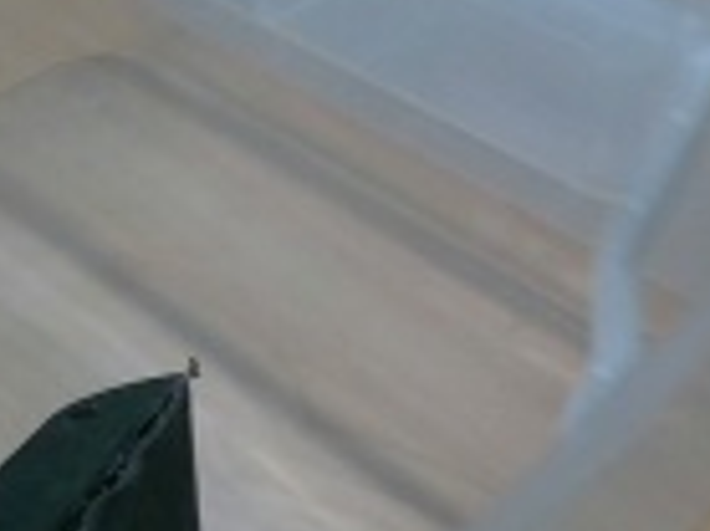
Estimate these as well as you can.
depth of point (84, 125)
I'd say 42.5 cm.
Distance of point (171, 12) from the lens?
I'd estimate 47.8 cm.
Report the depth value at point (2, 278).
Roughly 36.9 cm from the viewpoint.
